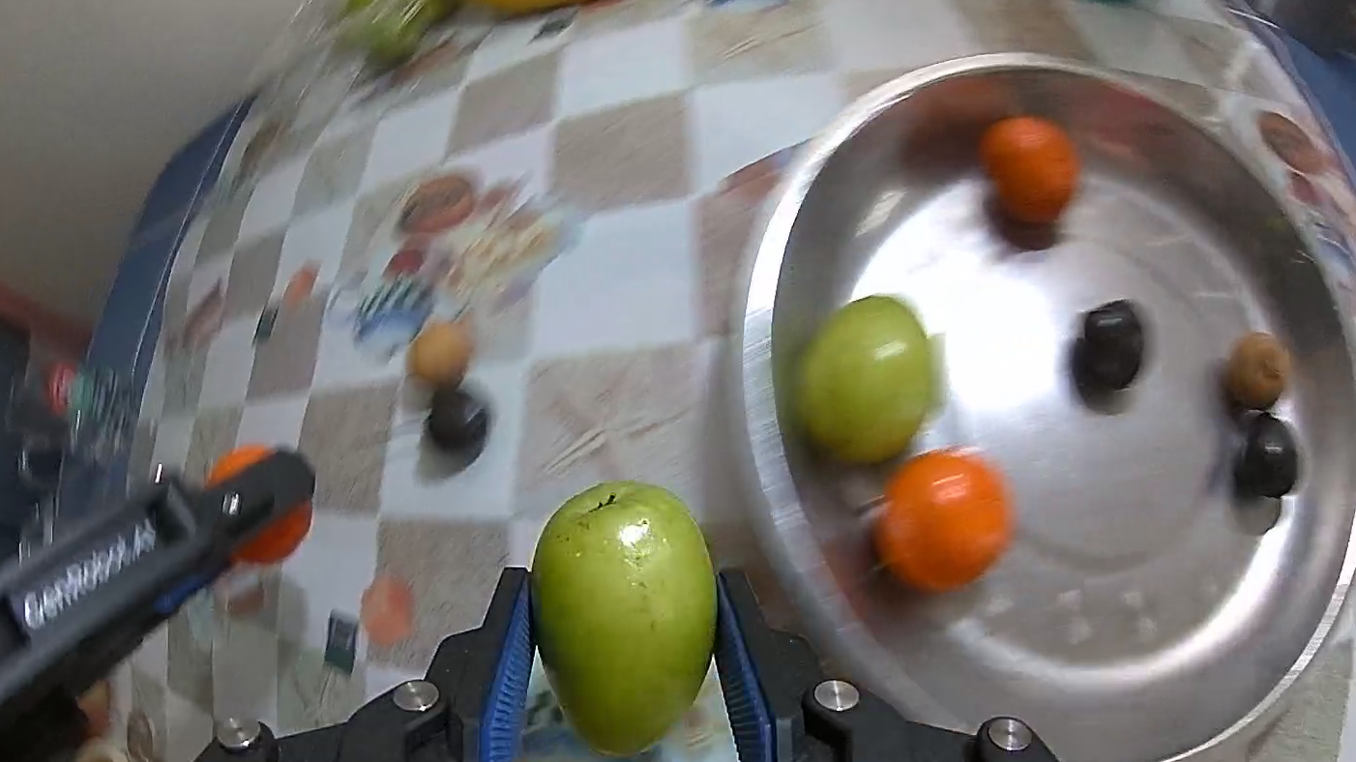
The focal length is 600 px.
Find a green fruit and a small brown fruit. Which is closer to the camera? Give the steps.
Green fruit: at (622, 564), depth: about 10.3 cm
Small brown fruit: at (439, 355), depth: about 21.6 cm
Compare the depths: 10.3 < 21.6
Answer: green fruit
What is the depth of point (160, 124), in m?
0.482
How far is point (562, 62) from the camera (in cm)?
26.3
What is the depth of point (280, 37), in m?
0.368
